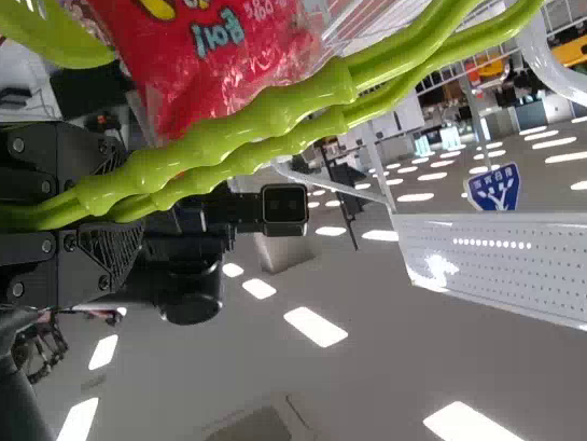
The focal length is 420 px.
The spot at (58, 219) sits 14 cm from the camera.
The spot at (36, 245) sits 13 cm from the camera.
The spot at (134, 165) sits 12 cm from the camera.
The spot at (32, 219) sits 13 cm from the camera.
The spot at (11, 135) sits 12 cm from the camera.
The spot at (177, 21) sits 19 cm from the camera.
